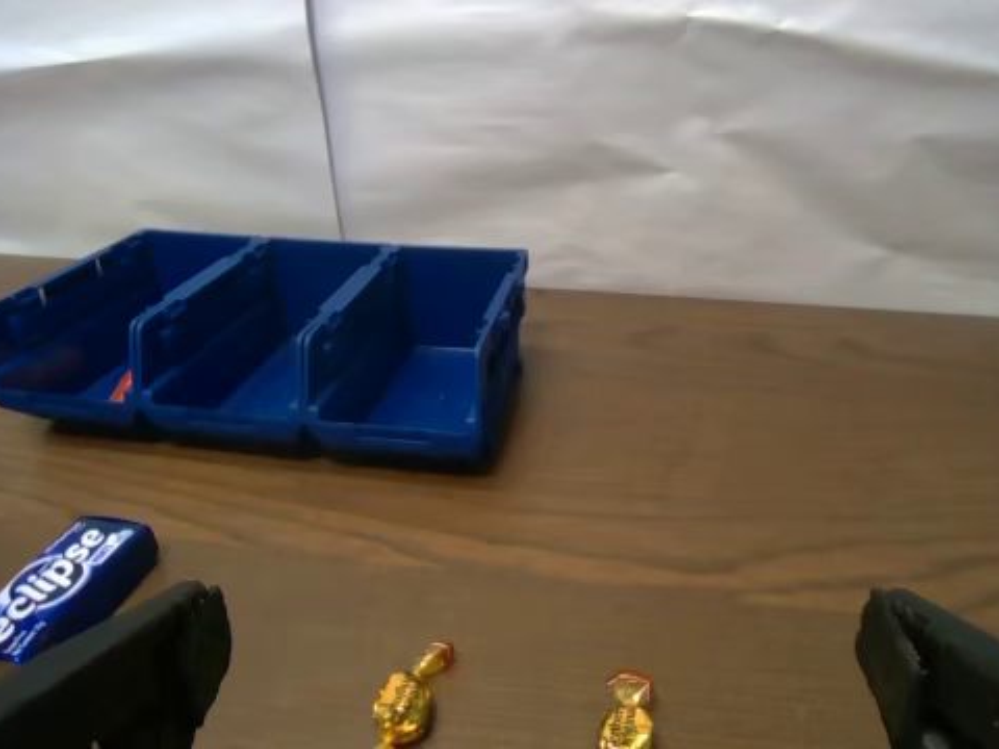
Sideways direction for the gold-wrapped candy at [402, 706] to reach alignment with the gripper, in image terms: right.
As viewed by the camera, the gripper fingers sit, relative to the blue pack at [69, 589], on the right.
The vertical direction in the image that takes the gripper away from the gold-wrapped candy is up.
